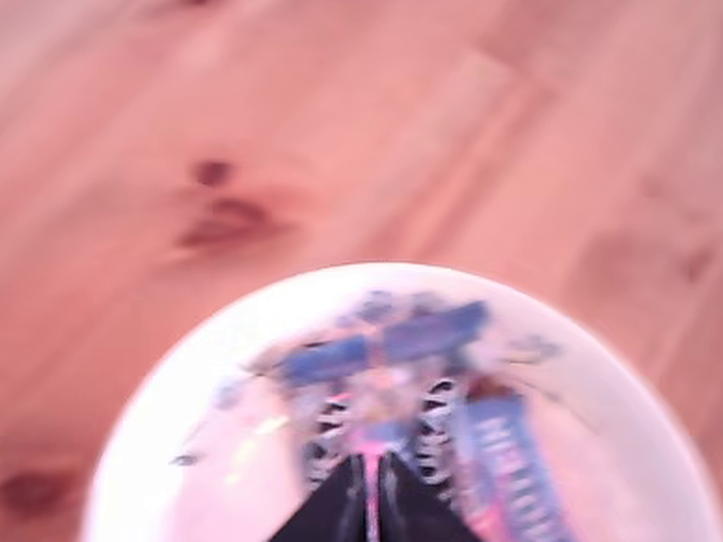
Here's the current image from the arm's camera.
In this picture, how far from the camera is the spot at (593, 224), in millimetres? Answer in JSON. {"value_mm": 362}
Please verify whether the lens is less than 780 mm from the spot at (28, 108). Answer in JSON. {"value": true}
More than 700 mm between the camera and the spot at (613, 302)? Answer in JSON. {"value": false}
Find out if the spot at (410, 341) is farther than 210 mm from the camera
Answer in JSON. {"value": true}
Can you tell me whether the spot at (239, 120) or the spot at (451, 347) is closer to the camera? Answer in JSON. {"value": "spot at (451, 347)"}
